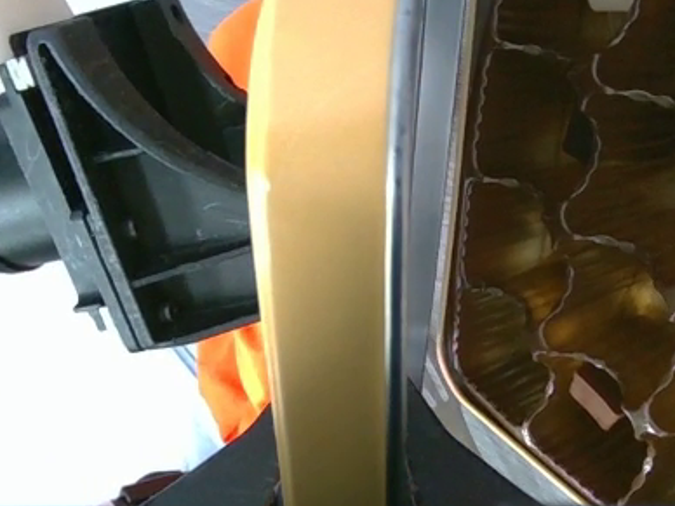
### Give the 3D distance separating the spot at <566, 463> and the spot at <113, 339>. Reply in plain English.
Straight-line distance, the spot at <566, 463> to the spot at <113, 339>: 675 millimeters.

### Work out how much farther the spot at <113, 339> lies from the camera than the spot at <494, 119> does. Answer in a sentence.
The distance from the camera to the spot at <113, 339> exceeds that to the spot at <494, 119> by 599 millimeters.

### Camera-wise, the spot at <277, 235> or the spot at <533, 39>, which is closer? Answer in a sentence.
Of the spot at <277, 235> and the spot at <533, 39>, the lower depth value goes to the spot at <277, 235>.

### Which lies at a shorter distance from the camera: the spot at <566, 463> or the spot at <13, 503>? Answer in a sentence.
Depth-wise, of the spot at <566, 463> and the spot at <13, 503>, the nearer is the spot at <566, 463>.

### In this image, is the spot at <536, 197> over 500 millimeters away from the camera?
No

### How far is the spot at <494, 119> away from the spot at <533, 39>? Answer in a sentence.
A straight line from the spot at <494, 119> to the spot at <533, 39> would be 27 millimeters long.

